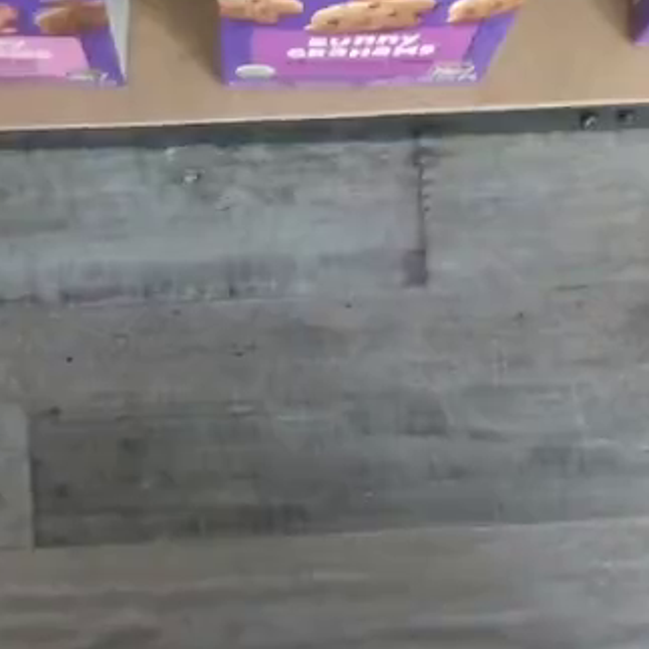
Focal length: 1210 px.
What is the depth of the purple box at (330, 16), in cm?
55.3
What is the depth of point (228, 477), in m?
0.71
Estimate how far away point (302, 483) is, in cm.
71.2
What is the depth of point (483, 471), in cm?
70.8
